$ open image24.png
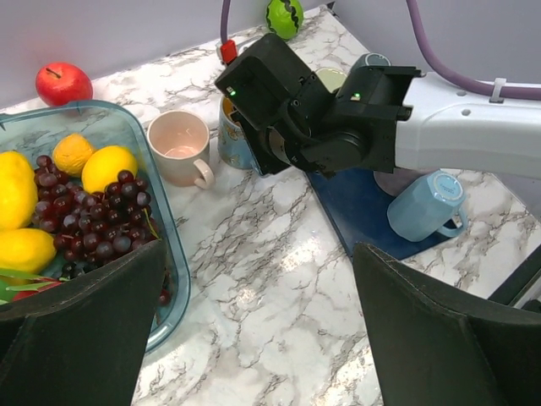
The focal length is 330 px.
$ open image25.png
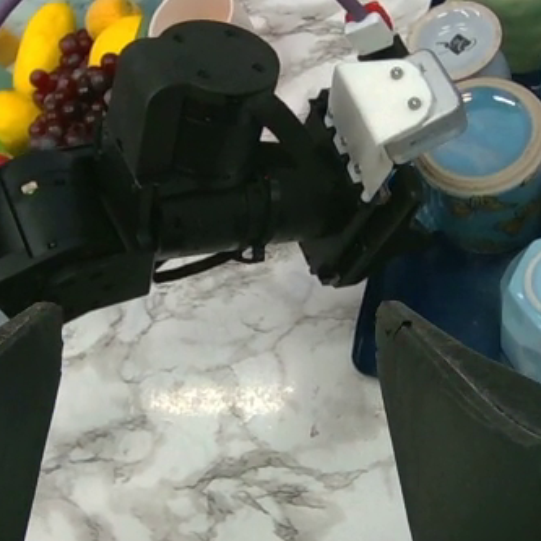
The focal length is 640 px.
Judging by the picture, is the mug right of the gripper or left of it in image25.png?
right
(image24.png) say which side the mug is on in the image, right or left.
left
